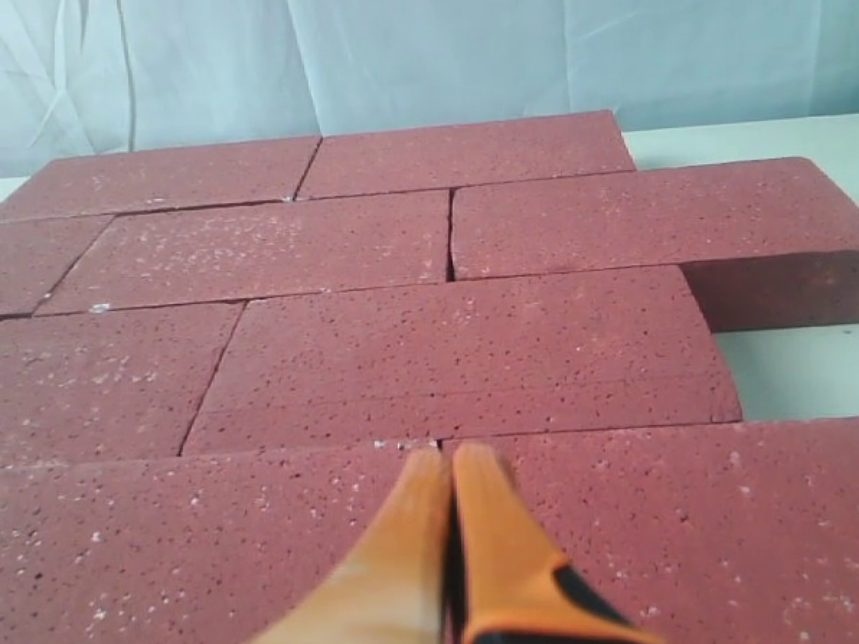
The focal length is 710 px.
Q: Which side of the fingers is the brick tops seen at (463, 349) on, and how far over, in cm?
A: 0.5 to the right
